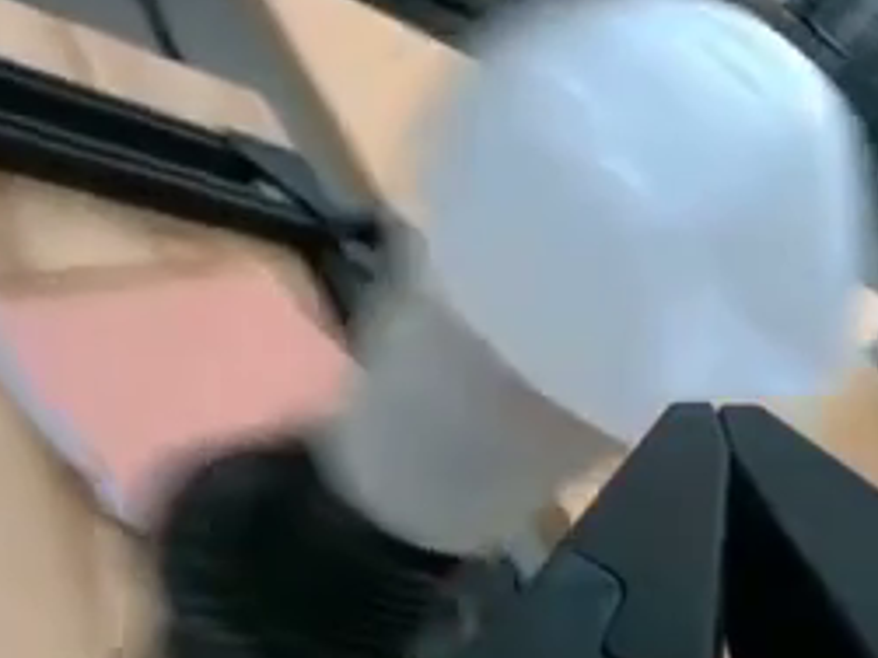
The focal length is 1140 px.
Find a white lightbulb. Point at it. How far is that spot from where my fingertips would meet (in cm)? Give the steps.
Where the fingertips would meet: pixel (715, 437), depth ≈ 10.9 cm
White lightbulb: pixel (634, 274), depth ≈ 12.5 cm
Forward = object depth - fingertip depth = 12.5 - 10.9 = 1.6 cm
Right of the fingertips ≈ -0.7 cm
Down from the fingertips ≈ -1.5 cm
Straight-line distance = √(forward² + right² + down²) = √(1.6² + (-0.7)² + (-1.5)²) = 2.3 cm
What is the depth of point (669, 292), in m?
0.125
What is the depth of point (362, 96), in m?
0.869
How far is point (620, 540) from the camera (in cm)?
7.5
